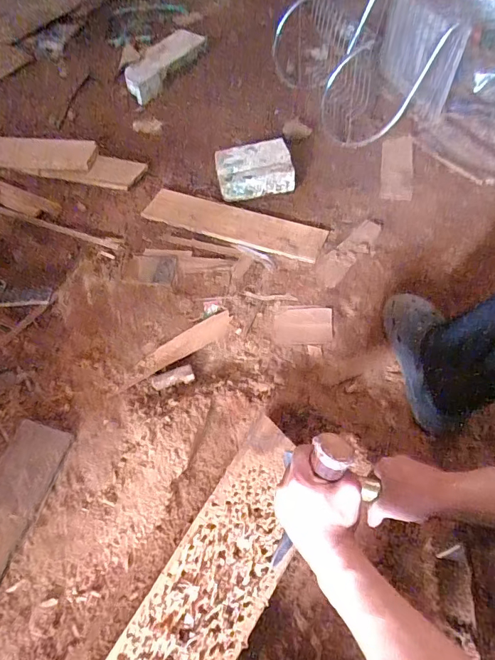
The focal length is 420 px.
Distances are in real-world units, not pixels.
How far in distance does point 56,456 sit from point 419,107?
1251 millimetres

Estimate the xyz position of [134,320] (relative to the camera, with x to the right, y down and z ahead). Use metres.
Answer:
(-0.219, -0.019, 0.812)

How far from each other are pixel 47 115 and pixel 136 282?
756 millimetres

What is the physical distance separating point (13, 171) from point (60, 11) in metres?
1.032

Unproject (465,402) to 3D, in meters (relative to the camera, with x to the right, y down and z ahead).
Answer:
(0.361, 0.120, 0.696)

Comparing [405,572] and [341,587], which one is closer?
[341,587]

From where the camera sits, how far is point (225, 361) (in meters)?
0.745

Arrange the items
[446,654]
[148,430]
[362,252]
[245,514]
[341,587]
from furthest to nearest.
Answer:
[362,252], [148,430], [245,514], [341,587], [446,654]

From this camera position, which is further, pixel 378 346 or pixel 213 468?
pixel 378 346

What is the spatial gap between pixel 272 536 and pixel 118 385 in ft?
1.175

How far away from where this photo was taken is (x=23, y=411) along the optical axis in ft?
2.239

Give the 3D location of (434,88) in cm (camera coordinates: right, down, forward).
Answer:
(51.0, -65.9, 114.8)

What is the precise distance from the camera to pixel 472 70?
1.306 meters

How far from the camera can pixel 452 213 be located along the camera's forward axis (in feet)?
3.072

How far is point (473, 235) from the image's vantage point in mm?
921

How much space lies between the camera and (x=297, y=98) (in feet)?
3.734

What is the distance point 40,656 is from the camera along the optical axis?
49.1 cm

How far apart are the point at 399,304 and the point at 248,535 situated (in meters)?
0.486

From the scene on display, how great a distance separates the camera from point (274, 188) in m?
0.968

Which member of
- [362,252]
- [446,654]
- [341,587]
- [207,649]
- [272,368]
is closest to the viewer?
[446,654]

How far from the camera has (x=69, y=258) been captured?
915mm

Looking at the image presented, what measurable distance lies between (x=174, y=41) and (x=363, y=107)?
0.729 m

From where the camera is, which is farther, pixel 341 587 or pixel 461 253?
pixel 461 253
